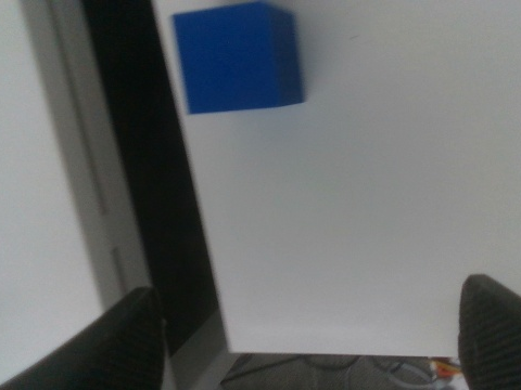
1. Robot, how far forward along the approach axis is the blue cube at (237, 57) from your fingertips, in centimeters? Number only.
14.1
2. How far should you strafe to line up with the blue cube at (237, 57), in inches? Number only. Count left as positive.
1.3
